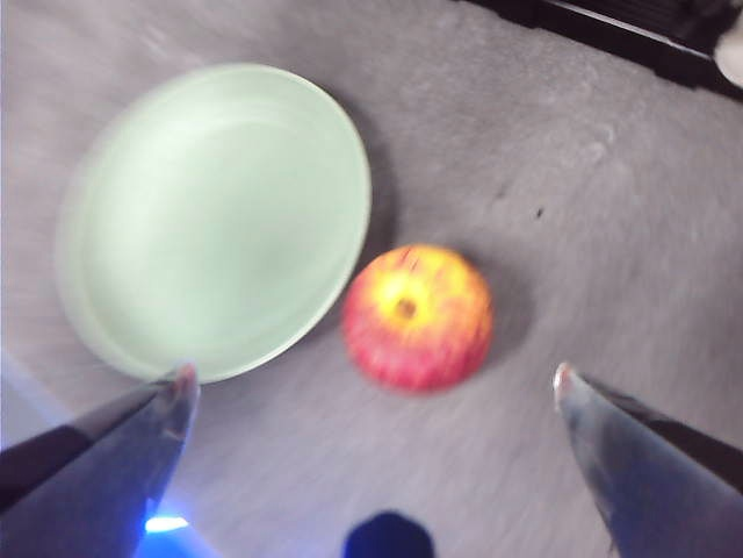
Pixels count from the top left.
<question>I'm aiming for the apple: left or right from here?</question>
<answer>Right, judging by the image.</answer>
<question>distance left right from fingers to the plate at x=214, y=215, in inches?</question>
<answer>4.3in left or so.</answer>
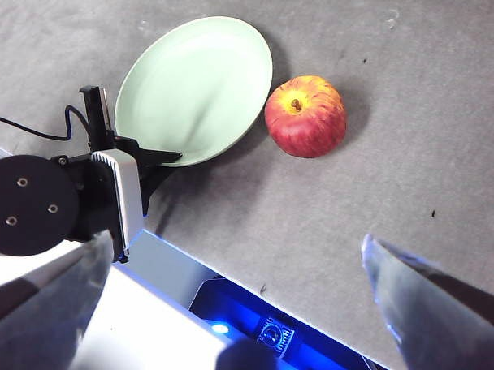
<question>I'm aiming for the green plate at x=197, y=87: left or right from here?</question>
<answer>Left, judging by the image.</answer>
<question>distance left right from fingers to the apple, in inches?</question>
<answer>2.2in right or so.</answer>
